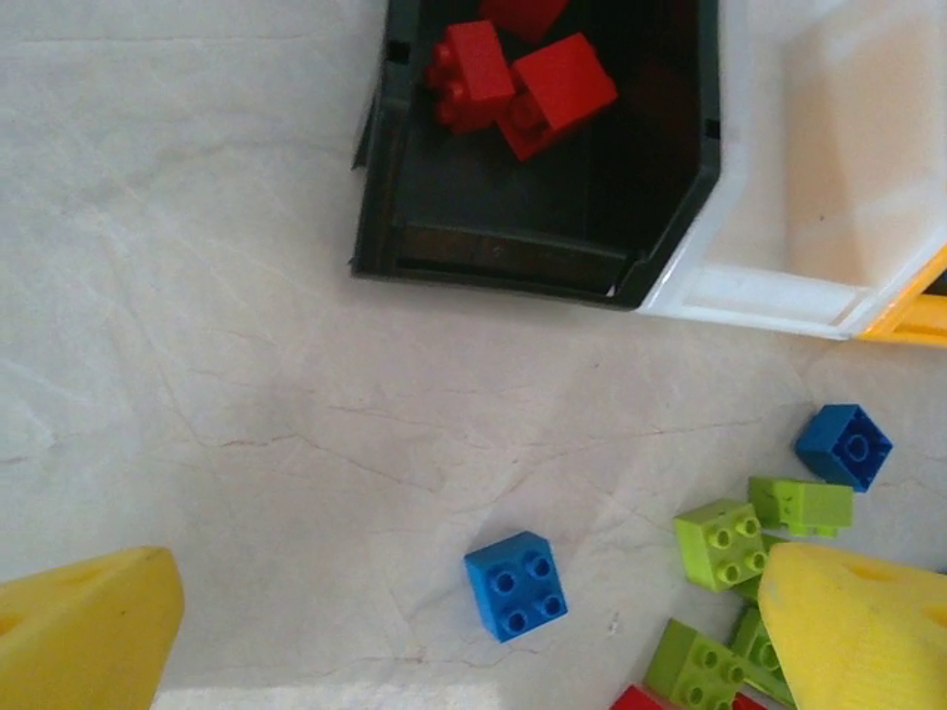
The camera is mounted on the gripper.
tool-frame planar fingertip move to the blue brick at pixel <514, 577> = 1.8 cm to the right / 10.1 cm down
the black rectangular plastic bin at pixel <583, 222> offset from fingertips = 5.5 cm to the right / 1.0 cm up / 20.3 cm forward
Cam-frame fingertip up/down to face the red lego at pixel <468, 73> = up
the blue lego at pixel <844, 447> left-right relation to gripper = right
end effector to the blue lego at pixel <844, 447> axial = 16.6 cm
